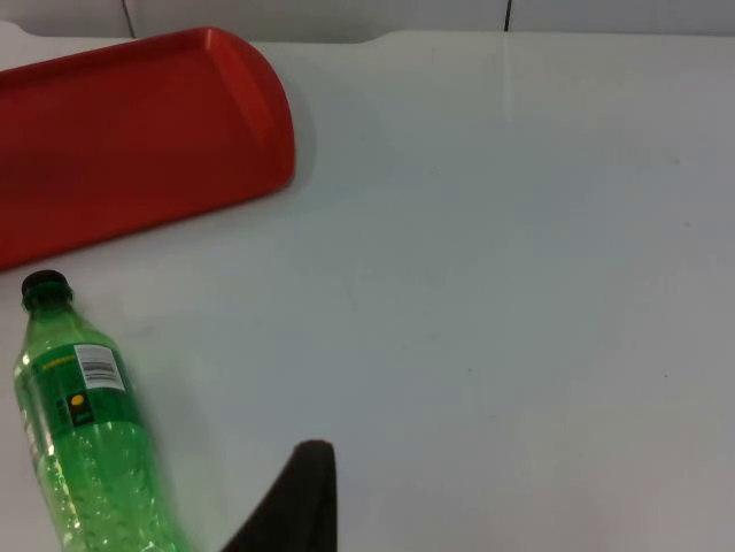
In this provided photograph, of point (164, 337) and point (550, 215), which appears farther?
point (550, 215)

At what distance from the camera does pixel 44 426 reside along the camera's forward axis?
381 mm

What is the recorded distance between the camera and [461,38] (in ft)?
2.374

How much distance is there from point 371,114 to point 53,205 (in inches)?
11.17

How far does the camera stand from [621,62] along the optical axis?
27.19 inches

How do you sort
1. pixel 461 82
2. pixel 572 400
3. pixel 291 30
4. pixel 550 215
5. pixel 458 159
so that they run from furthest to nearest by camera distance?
pixel 291 30
pixel 461 82
pixel 458 159
pixel 550 215
pixel 572 400

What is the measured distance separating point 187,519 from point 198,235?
9.03 inches

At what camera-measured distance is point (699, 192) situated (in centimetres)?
57.1

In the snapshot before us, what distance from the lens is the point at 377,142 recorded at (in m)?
0.619

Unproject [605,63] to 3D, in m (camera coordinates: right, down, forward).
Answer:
(0.234, -0.227, 0.691)

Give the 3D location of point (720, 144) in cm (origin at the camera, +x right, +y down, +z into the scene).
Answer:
(30.5, -13.1, 60.9)

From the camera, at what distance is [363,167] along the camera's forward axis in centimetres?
59.8

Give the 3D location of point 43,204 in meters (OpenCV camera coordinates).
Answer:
(-0.260, -0.074, 0.569)

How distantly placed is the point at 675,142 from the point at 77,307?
0.507 meters

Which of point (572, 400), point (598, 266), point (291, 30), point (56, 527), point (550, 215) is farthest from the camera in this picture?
point (291, 30)

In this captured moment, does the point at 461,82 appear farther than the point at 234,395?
Yes

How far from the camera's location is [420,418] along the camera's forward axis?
442 millimetres

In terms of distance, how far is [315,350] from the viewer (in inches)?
18.77

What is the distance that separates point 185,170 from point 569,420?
36.8 cm

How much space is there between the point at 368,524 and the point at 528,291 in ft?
0.681

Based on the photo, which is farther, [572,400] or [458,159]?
[458,159]

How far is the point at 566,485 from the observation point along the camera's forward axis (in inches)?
16.26

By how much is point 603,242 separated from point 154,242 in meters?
0.345
